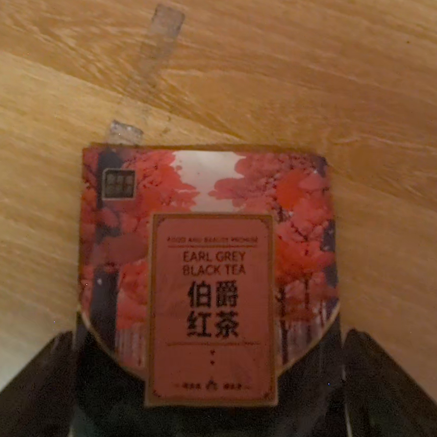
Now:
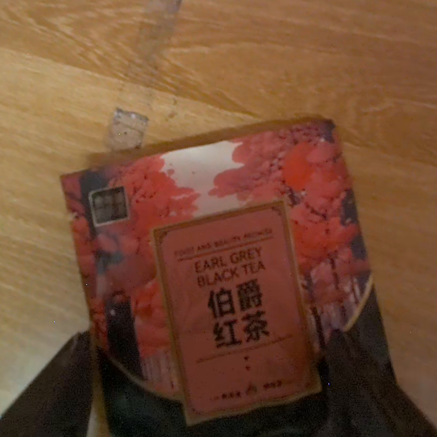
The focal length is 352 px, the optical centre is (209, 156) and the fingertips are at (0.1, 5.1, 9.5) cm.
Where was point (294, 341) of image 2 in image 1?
[259, 349]
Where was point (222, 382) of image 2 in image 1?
[185, 371]
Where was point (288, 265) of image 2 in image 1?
[266, 275]
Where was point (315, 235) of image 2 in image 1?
[295, 253]
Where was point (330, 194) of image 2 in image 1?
[314, 220]
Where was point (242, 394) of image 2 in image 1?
[202, 388]
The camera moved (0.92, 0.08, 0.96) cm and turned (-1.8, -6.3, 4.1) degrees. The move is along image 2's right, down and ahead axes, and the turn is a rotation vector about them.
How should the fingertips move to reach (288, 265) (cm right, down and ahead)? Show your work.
Match in image 1: (266, 275)
Lens distortion: small
With the camera's turn undone = (266, 275) rotated by (1.8, 6.3, -4.1) degrees = (314, 260)
Disparity in x = 314 - 288 = 26 px
Pixels from centre = 314 - 209 = 105 px
Depth = (focal length * move right - pixels from centre * move ahead) / disparity = (352 * 0.92 - 105 * 0.96) / 26 = (323.84 - 100.8) / 26 = 223.04 / 26 = 8.6 cm
Right of the camera ~ 1.9 cm
Down from the camera ~ 2.5 cm
Offset = (right, down, depth) - fingertips = (1.9, 2.5, 8.6) - (0.1, 5.1, 9.5) = (1.8, -2.6, -0.9) cm
Between the fingers? no
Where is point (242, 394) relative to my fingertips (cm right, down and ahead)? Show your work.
Match in image 1: (202, 388)
Lens distortion: small
With the camera's turn undone = (202, 388) rotated by (1.8, 6.3, -4.1) degrees = (257, 372)
Disparity in y = 372 - 394 = -22 px
Pixels from centre = 372 - 156 = 216 px
Depth = (focal length * move down - pixels from centre * move ahead) / disparity = (352 * 0.08 - 216 * 0.96) / (-22) = (28.16 - 207.36) / (-22) = -179.2 / (-22) = 8.1 cm
Right of the camera ~ 0.8 cm
Down from the camera ~ 5.2 cm
Offset = (right, down, depth) - fingertips = (0.8, 5.2, 8.1) - (0.1, 5.1, 9.5) = (0.7, 0.1, -1.4) cm
Between the fingers? yes
